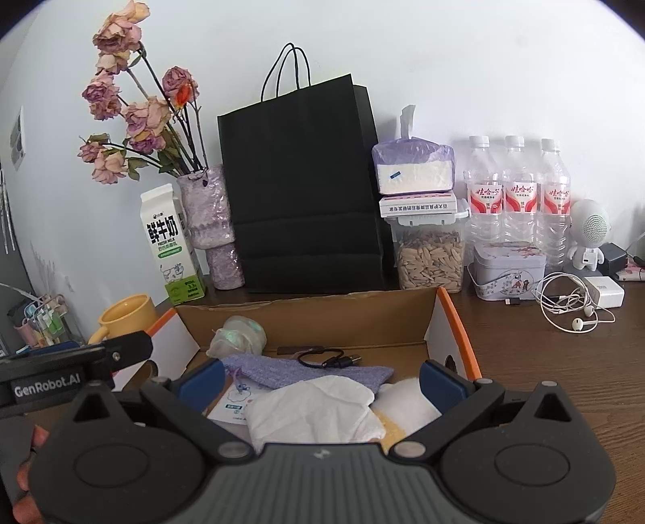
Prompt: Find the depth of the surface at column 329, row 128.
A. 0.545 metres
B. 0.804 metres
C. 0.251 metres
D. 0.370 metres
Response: D.

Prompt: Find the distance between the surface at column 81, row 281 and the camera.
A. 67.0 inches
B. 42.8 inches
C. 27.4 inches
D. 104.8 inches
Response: B.

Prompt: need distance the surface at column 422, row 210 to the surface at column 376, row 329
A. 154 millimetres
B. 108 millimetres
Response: A.

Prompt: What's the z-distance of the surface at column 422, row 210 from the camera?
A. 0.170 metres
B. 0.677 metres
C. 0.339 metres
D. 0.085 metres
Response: C.

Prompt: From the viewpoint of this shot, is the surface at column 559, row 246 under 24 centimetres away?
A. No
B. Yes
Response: A.

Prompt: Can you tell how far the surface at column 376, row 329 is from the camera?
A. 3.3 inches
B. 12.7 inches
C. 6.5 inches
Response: B.

